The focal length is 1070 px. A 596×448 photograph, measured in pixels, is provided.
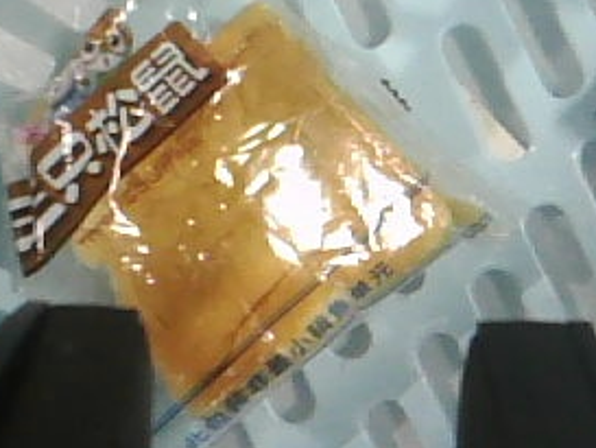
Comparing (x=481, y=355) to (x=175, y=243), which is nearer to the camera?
(x=481, y=355)

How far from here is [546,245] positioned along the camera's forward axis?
0.275m

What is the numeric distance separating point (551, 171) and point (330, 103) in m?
0.070

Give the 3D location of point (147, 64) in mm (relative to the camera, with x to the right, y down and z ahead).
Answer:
(-32, -34, 229)

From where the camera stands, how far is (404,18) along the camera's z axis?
27.9cm

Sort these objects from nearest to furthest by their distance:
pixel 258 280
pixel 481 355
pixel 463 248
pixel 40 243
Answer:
pixel 481 355 < pixel 40 243 < pixel 258 280 < pixel 463 248

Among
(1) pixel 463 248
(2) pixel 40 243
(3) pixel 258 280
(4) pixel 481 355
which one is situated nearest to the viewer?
(4) pixel 481 355

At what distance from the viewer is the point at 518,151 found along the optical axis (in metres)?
0.276

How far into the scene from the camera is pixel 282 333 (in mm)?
236

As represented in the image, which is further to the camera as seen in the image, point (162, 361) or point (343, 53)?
point (343, 53)

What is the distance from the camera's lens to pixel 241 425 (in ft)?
0.925

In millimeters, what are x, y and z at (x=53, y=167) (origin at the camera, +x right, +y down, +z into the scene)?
(-50, -12, 218)

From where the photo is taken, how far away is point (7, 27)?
0.762 ft

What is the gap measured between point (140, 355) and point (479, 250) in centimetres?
17.8

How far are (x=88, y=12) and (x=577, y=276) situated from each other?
0.139 m

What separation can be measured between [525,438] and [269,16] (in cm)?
16.2

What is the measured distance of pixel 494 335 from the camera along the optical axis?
111mm

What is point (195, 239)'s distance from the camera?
236 mm

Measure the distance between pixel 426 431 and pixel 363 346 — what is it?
0.087 ft

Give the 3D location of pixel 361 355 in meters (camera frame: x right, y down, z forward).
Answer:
(0.016, 0.034, 0.280)

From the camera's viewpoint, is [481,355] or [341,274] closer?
[481,355]

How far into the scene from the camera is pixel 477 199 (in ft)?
0.899
